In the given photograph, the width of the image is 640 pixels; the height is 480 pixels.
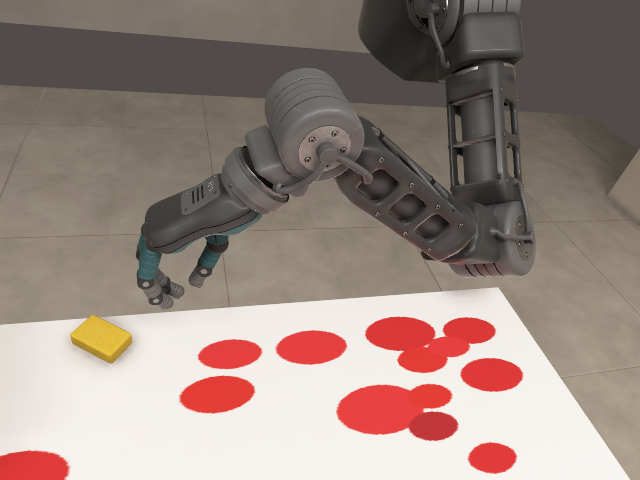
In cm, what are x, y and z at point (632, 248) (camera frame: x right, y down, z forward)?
(148.6, 4.0, 223.1)

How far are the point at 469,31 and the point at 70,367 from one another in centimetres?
62.1

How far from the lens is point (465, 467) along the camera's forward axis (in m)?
0.487

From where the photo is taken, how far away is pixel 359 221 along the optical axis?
203.7 cm

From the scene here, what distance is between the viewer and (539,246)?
2.118 meters

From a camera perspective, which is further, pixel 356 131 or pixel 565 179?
pixel 565 179

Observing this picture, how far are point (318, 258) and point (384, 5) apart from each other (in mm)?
1103

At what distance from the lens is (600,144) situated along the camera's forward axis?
10.176ft

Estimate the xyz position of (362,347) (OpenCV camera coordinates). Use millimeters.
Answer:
(53, 133, 581)

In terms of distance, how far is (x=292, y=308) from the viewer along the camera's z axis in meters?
0.610

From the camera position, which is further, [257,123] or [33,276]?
[257,123]

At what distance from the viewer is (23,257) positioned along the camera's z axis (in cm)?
157.9

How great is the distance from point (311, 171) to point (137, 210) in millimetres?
1633

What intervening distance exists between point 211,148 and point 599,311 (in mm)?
1837

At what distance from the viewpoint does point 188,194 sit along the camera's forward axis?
0.427 m

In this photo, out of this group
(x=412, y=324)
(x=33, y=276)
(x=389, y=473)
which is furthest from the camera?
(x=33, y=276)

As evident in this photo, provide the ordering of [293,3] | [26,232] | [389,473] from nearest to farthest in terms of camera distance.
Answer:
[389,473], [26,232], [293,3]

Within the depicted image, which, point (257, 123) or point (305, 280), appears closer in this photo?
point (305, 280)

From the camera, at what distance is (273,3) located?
3.295 m

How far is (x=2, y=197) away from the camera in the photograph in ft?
5.846

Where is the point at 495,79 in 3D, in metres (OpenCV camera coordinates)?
(0.227, -0.208, 0.608)

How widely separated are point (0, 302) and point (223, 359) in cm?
124.7

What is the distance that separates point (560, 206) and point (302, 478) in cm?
236.3
